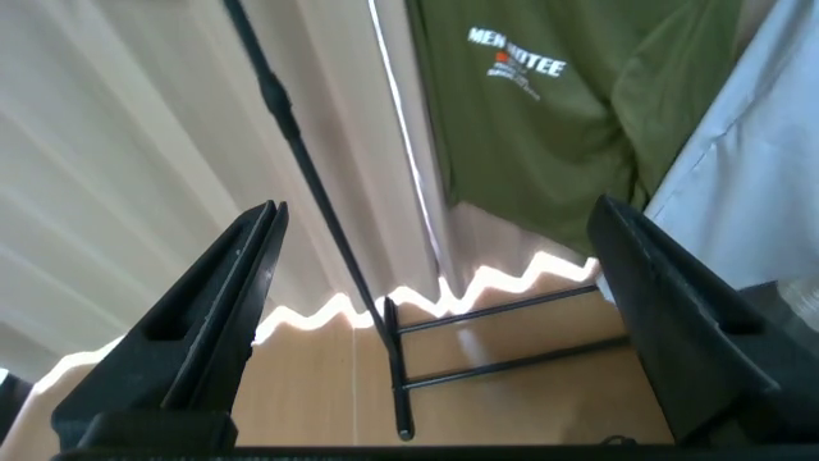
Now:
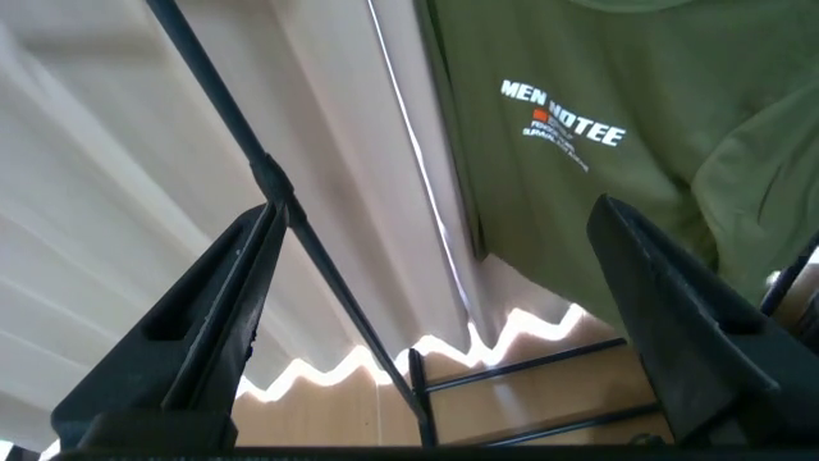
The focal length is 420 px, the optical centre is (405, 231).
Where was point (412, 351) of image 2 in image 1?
[387, 300]
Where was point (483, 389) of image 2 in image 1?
[448, 333]
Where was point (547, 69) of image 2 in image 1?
[502, 14]
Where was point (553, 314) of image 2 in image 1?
[516, 267]
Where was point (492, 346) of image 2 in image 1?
[459, 297]
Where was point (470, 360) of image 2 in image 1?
[439, 309]
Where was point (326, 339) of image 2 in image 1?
[310, 285]
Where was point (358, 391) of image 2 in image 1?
[336, 334]
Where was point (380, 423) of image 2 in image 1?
[355, 360]
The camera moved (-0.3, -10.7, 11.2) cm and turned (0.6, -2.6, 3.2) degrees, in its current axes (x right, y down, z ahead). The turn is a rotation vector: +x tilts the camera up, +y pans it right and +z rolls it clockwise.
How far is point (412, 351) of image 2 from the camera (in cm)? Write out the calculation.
Match in image 1: (387, 300)
Lens distortion: small
With the camera's turn undone = (387, 300) rotated by (-0.6, 2.6, -3.2) degrees = (410, 305)
Parallax in y = 305 − 351 = -46 px
Pixels from centre = 305 − 231 = 74 px
Depth = (focal length × move down − pixels from centre × move ahead) ÷ parallax = (420 × (-10.7) − 74 × 11.2) ÷ (-46) = (-4494 − 828.8) ÷ (-46) = -5322.8 ÷ (-46) = 115.7 cm
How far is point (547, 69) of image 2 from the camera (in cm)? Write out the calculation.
Match in image 1: (502, 14)
Lens distortion: small
With the camera's turn undone = (502, 14) rotated by (-0.6, 2.6, -3.2) degrees = (509, 12)
Parallax in y = 12 − 69 = -57 px
Pixels from centre = 12 − 231 = -219 px
Depth = (focal length × move down − pixels from centre × move ahead) ÷ parallax = (420 × (-10.7) − (-219) × 11.2) ÷ (-57) = (-4494 − (-2452.8)) ÷ (-57) = -2041.2 ÷ (-57) = 35.8 cm
